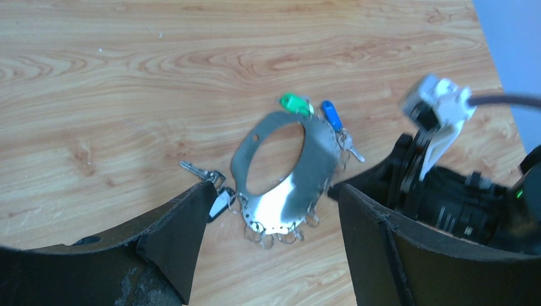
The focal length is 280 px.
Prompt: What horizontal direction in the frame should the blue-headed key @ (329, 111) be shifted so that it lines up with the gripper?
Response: left

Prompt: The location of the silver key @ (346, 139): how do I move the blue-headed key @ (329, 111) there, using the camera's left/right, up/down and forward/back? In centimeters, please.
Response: right 2.7 / down 3.9 / forward 1.1

